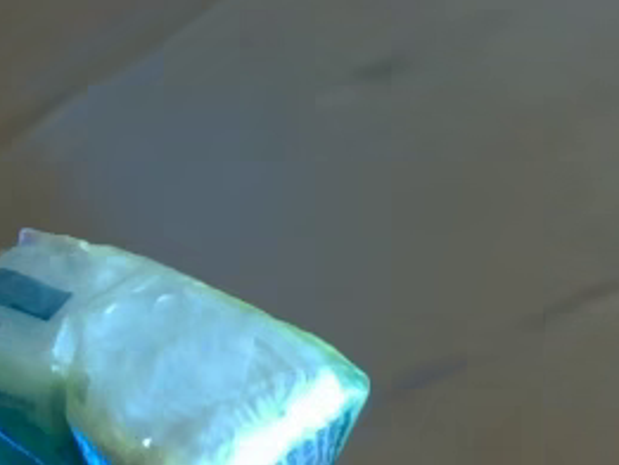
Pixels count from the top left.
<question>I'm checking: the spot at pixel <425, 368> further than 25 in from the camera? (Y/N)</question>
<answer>N</answer>
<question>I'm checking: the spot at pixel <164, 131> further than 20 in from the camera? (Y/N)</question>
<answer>N</answer>
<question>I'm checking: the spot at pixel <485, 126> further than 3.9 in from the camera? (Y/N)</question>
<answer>Y</answer>
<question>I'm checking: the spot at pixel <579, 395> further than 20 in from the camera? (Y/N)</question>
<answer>N</answer>
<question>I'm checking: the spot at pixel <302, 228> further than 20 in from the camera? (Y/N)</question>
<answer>N</answer>
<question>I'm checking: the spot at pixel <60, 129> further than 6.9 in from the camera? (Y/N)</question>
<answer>Y</answer>
